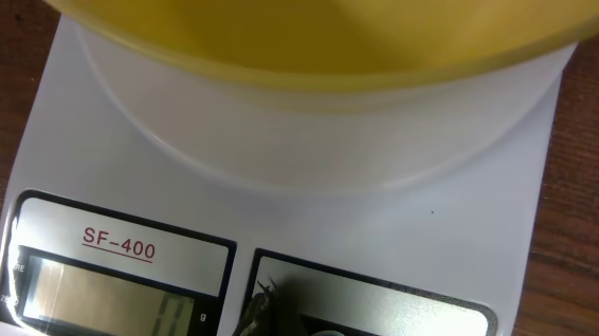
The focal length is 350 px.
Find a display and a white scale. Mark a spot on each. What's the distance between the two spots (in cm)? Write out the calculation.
Display: pixel (82, 299), depth ~ 10.2 cm
White scale: pixel (141, 243), depth ~ 10.1 cm
Difference in the image plane ~ 2.6 cm
Depth difference = 10.2 - 10.1 = 0.1 cm
Straight-line distance = sqrt(difference in the image plane**2 + depth difference**2) = sqrt(2.6**2 + 0.1**2) = 2.6 cm
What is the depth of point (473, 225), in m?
0.094
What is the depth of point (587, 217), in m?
0.115
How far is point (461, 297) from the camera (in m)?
0.094
